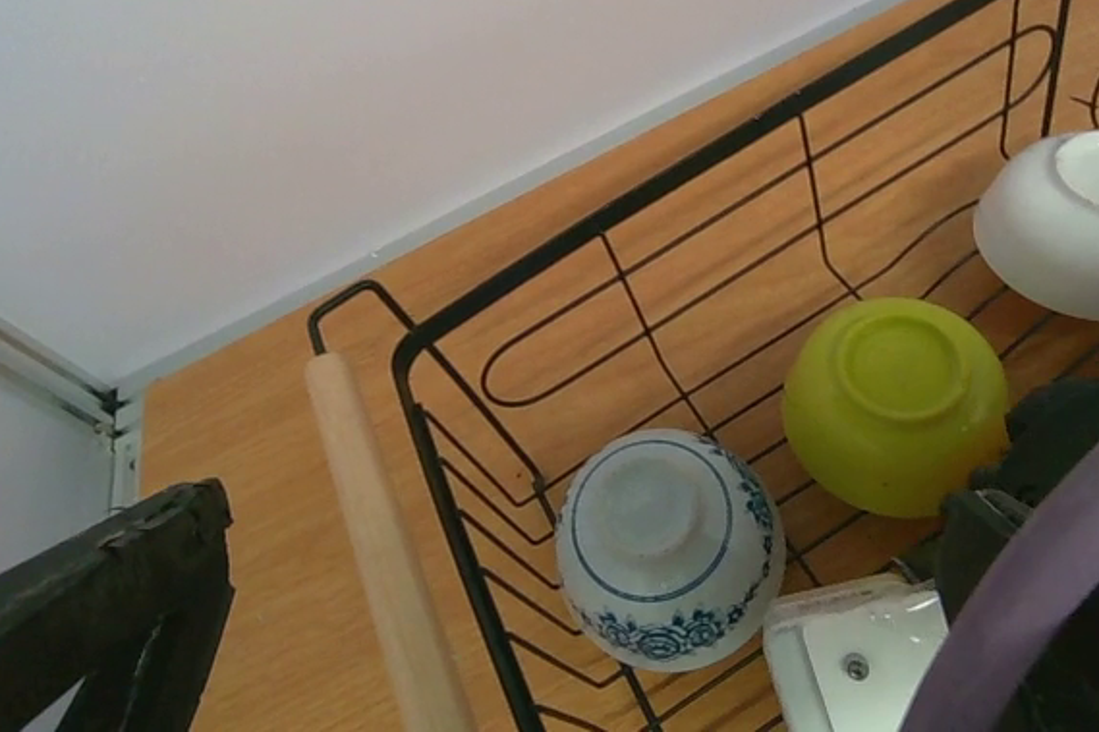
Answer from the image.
what depth is the matt yellow-green bowl at (897, 385) at
Use centimeters. Return JSON.

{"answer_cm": 35.2}

what depth is the white bowl at (669, 537) at
Use centimeters. Return JSON.

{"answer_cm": 33.3}

Judging by the image, how wide do you think the white bowl at (669, 537) is (centimeters)? Return JSON.

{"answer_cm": 10.5}

